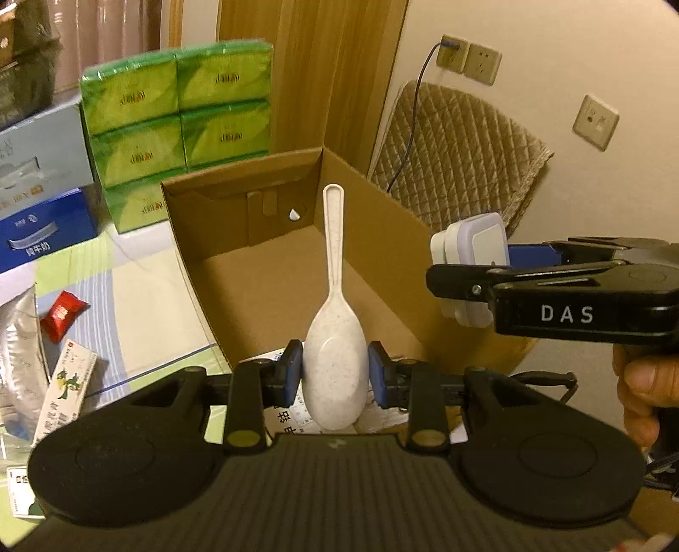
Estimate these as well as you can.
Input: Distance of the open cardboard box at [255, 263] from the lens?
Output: 0.409 m
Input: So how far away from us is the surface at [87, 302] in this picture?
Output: 0.315 m
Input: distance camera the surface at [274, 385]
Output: 0.102 m
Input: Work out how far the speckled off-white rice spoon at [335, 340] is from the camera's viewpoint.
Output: 0.141 m
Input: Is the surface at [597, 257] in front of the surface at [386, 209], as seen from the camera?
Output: yes
